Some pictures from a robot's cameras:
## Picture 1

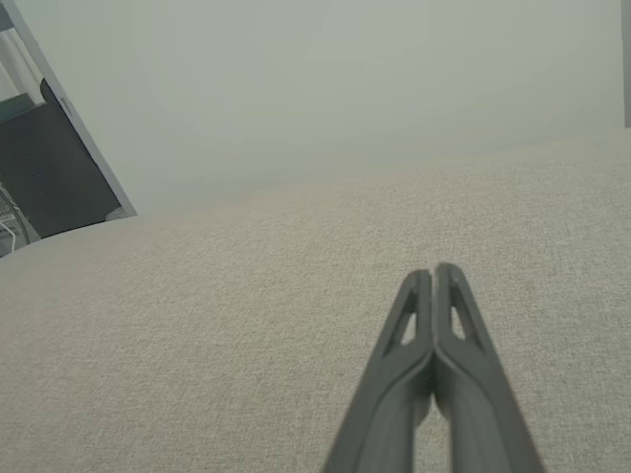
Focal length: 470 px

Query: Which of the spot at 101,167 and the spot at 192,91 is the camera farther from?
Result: spot at 101,167
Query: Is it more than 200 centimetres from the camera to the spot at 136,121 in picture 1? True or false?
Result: false
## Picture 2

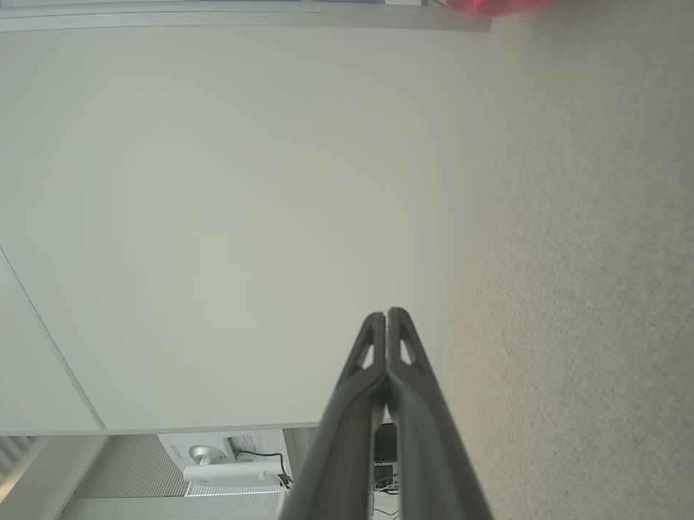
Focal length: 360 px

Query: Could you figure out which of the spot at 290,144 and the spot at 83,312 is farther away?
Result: spot at 83,312
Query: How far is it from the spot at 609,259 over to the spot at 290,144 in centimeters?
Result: 59.6
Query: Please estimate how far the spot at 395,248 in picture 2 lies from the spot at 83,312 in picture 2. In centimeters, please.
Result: 71.0
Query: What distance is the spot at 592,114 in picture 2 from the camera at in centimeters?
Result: 17.8
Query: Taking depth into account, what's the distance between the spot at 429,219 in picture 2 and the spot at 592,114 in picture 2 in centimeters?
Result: 54.8
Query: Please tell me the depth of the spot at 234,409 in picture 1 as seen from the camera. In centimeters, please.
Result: 27.7
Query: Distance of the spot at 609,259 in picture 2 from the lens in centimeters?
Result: 16.1
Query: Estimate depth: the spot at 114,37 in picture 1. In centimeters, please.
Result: 85.8
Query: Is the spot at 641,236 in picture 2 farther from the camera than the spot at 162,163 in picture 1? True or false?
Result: false
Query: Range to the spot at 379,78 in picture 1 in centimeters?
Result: 74.1
